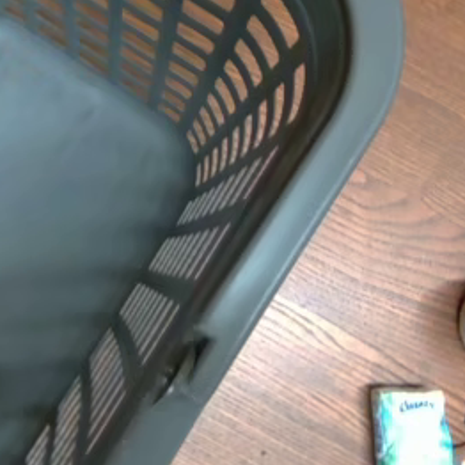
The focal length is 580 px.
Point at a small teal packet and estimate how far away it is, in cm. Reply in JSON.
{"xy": [409, 410], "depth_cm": 42.0}
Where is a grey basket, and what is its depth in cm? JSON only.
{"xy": [13, 73], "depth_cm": 43.6}
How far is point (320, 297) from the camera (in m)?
0.459
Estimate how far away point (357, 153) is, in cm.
18.3
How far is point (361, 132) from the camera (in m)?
0.184
